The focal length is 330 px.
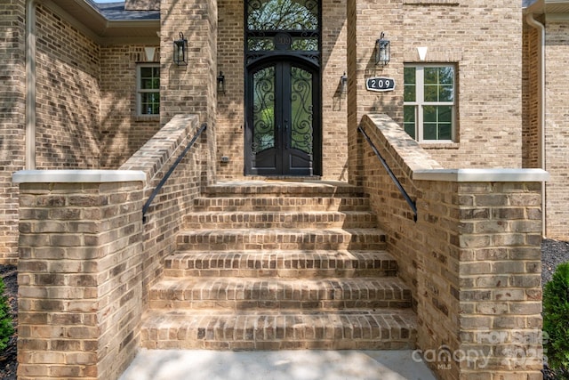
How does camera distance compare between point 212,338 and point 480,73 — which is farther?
point 480,73

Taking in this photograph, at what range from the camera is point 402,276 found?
2898 millimetres

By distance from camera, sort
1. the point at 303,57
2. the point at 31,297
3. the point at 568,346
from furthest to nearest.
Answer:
the point at 303,57
the point at 568,346
the point at 31,297

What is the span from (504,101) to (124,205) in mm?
7833

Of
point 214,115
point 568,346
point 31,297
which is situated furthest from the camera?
point 214,115

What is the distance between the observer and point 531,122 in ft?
24.6

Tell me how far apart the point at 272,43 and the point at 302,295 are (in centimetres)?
578

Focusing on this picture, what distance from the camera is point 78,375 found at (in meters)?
1.94

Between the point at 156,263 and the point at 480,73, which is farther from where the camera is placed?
the point at 480,73

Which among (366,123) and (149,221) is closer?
(149,221)

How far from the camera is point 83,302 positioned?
6.34 feet

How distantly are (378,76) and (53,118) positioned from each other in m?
5.94

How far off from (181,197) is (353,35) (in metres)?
3.07

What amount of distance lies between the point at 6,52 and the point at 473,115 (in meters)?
8.86

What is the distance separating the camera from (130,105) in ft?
24.9

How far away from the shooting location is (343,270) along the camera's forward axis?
2998 millimetres

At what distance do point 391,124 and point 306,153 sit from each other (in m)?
3.30

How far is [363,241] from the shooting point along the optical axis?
336 centimetres

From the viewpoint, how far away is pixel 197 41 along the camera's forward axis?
13.4 feet

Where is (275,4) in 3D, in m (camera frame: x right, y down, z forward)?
(-0.20, -3.93, 6.93)

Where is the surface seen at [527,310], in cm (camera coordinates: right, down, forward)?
(146, 72, 196)

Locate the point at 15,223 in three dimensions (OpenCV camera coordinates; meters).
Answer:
(-4.51, 0.57, 5.47)

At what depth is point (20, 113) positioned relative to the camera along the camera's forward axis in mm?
5438
